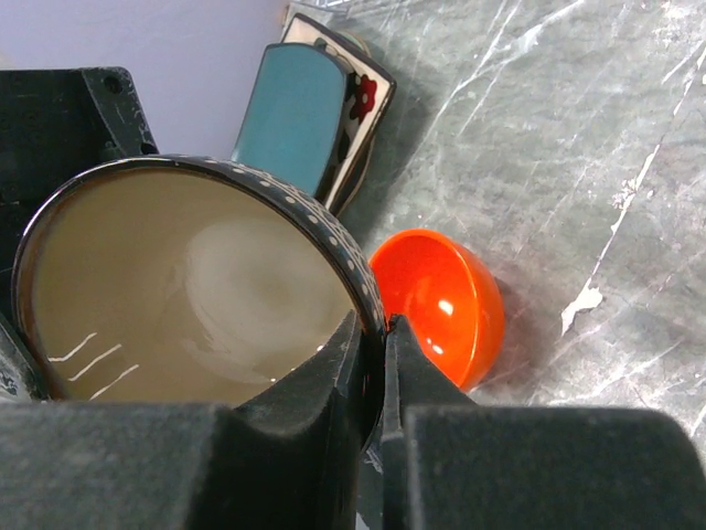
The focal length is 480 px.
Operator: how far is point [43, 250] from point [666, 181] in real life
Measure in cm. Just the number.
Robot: 26.7
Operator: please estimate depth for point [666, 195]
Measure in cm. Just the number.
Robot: 23.0
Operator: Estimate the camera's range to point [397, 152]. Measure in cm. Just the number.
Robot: 40.8
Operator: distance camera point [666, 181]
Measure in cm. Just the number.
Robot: 23.1
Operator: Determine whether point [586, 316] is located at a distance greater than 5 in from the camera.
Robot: yes
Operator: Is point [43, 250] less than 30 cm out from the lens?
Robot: yes
